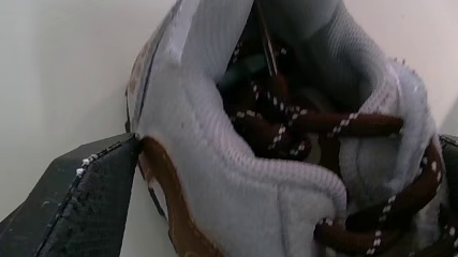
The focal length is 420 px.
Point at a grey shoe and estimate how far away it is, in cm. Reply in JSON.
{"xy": [293, 170], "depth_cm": 7.9}
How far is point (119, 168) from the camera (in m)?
0.087
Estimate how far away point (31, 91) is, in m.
0.131
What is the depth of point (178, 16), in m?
0.093
